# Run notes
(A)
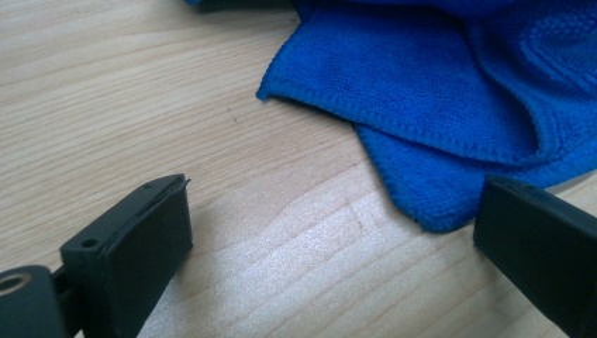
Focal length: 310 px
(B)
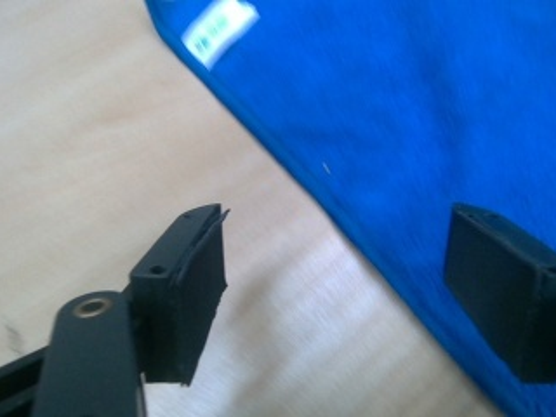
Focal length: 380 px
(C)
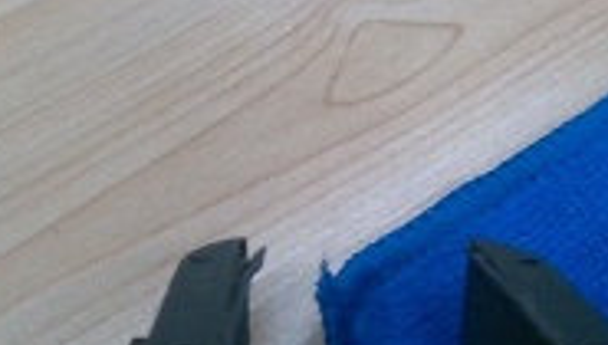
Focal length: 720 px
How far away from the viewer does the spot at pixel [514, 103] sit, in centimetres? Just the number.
13.4
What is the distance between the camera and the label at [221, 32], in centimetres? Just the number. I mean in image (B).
18.6
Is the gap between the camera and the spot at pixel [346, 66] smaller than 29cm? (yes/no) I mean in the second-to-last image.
yes
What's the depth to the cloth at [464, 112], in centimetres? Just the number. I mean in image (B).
14.4
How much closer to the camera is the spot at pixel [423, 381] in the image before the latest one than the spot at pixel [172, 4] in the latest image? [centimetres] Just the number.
3.5
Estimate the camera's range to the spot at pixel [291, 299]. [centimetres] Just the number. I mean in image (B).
12.3
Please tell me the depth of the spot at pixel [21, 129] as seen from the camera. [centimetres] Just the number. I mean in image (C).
12.7
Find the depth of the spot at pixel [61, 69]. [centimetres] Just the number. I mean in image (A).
13.0
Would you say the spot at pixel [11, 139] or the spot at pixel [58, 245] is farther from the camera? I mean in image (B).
spot at pixel [11, 139]
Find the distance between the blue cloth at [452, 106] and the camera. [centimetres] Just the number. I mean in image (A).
12.3
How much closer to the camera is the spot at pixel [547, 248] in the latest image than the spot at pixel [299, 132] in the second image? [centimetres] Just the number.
3.3
